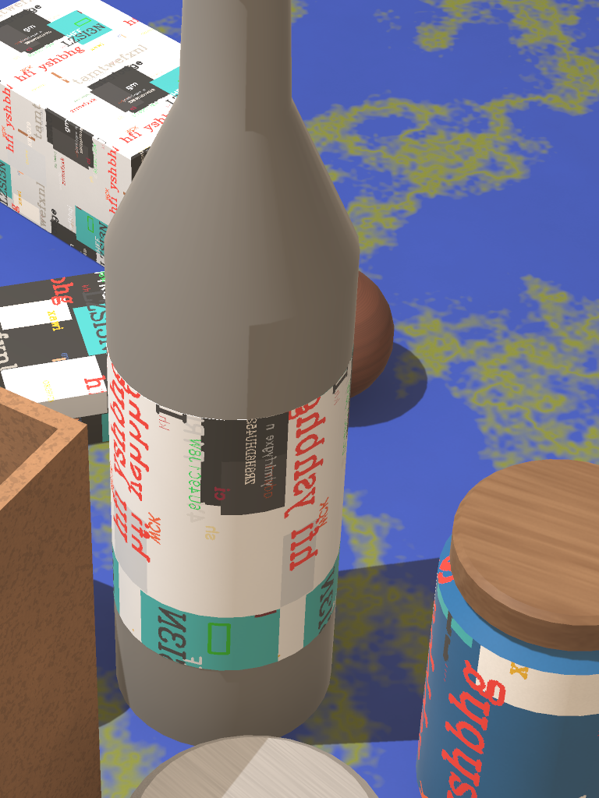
Q: camera to the spot at (472, 72) distance pls
[cm] Number only.
A: 106.3
Q: camera to the spot at (86, 364) distance pls
[cm] Number only.
A: 84.4
Q: camera to the spot at (452, 43) distance pls
[cm] Number only.
A: 108.3
Q: camera to the spot at (102, 536) distance pls
[cm] Number only.
A: 81.1
Q: camera to the spot at (486, 471) distance pls
[cm] Number only.
A: 84.6
Q: camera to the spot at (72, 288) distance pls
[cm] Number only.
A: 87.9
